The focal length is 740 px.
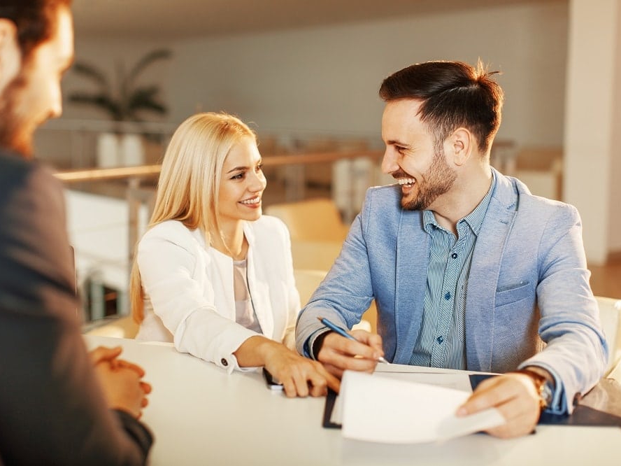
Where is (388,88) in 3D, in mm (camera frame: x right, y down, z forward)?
(195, -362, 1857)

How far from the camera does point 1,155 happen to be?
2.25ft

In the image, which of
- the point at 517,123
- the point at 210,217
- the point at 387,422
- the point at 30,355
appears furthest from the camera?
the point at 517,123

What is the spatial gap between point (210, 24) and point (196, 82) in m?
3.42

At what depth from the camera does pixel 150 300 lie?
6.54 ft

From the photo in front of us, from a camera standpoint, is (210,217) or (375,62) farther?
(375,62)

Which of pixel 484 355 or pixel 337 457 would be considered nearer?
pixel 337 457

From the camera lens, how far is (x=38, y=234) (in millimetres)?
678

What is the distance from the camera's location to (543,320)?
5.03ft

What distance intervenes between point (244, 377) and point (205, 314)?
27 centimetres

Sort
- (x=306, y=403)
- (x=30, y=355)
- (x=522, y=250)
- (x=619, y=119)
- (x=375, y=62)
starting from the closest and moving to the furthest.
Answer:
(x=30, y=355) → (x=306, y=403) → (x=522, y=250) → (x=619, y=119) → (x=375, y=62)

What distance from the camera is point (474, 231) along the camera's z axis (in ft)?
5.96

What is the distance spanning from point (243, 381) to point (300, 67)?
40.7 feet

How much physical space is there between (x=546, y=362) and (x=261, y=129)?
12.4 meters

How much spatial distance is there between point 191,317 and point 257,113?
42.9ft

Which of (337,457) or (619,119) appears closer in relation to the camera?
(337,457)

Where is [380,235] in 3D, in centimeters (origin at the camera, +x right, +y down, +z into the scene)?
(18, 1, 192)

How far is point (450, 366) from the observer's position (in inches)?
71.8

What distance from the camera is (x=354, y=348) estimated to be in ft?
4.71

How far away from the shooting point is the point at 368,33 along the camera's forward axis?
11998 millimetres

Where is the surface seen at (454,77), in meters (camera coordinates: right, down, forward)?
(0.35, -0.38, 1.82)

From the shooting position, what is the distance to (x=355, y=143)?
34.6ft

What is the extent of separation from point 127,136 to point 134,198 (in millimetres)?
6936
